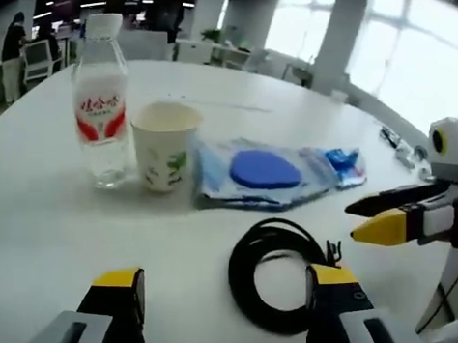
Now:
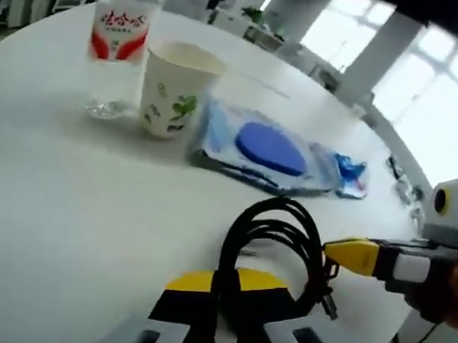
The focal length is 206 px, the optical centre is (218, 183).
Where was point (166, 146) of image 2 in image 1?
[171, 197]
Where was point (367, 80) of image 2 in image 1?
[338, 62]
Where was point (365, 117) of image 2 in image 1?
[348, 99]
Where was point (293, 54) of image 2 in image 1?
[261, 61]
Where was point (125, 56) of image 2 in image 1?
[112, 133]
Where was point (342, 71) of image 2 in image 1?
[312, 62]
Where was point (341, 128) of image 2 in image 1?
[327, 120]
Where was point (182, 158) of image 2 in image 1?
[188, 205]
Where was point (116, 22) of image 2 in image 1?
[95, 107]
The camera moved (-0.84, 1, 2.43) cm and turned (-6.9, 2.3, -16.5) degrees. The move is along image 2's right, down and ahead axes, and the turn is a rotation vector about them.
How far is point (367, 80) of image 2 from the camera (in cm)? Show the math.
In image 1: (338, 62)
Lens distortion: too large to triangulate
Depth by eye ≈ 202.0 cm
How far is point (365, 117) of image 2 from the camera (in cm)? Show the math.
In image 1: (348, 99)
Lens distortion: too large to triangulate
Depth by eye ≈ 210.2 cm
